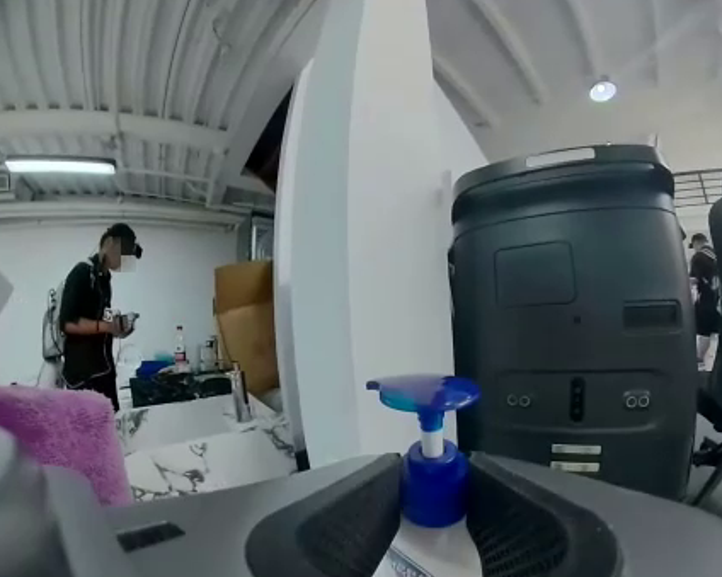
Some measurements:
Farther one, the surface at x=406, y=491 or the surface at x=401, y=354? Farther: the surface at x=401, y=354
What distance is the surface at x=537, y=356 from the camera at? Somewhere near 0.396 metres.
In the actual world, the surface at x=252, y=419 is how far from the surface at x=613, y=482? Roughly 0.904 metres.
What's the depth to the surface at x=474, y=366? About 0.486 metres.
